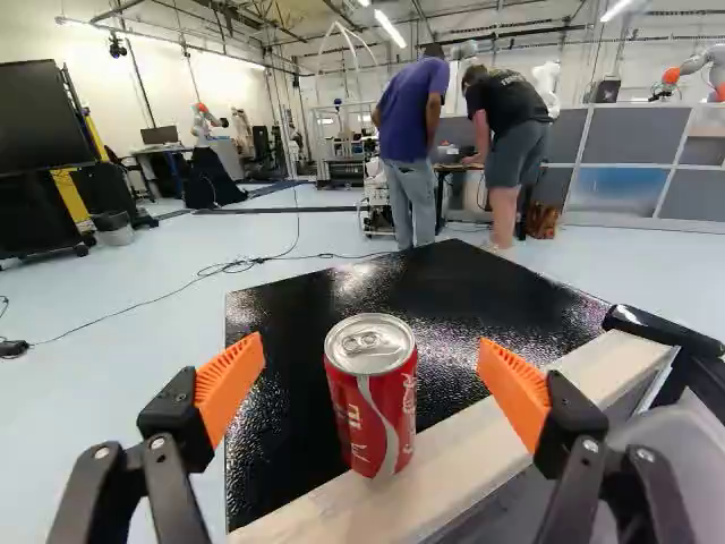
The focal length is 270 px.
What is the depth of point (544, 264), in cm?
233.4
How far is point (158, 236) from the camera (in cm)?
360.0
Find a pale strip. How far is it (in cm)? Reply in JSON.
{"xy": [454, 470], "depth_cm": 19.0}
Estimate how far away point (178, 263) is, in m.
2.70
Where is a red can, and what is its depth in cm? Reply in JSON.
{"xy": [374, 415], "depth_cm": 15.4}
